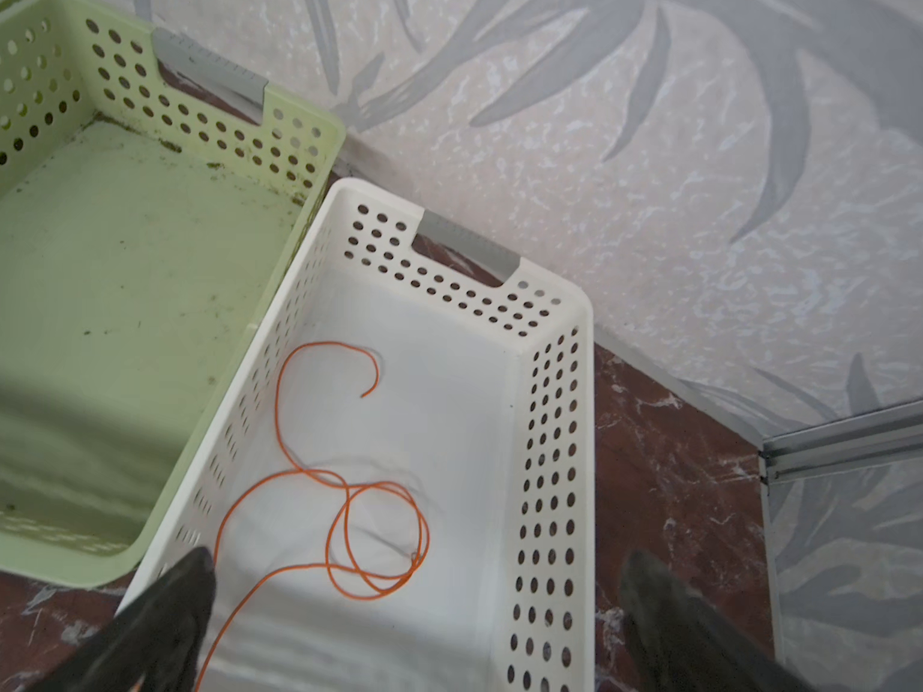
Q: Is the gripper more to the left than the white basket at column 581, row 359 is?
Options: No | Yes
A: Yes
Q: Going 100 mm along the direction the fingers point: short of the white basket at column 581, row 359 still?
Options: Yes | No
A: Yes
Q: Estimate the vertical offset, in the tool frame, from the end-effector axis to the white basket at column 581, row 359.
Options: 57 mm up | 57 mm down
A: 57 mm down
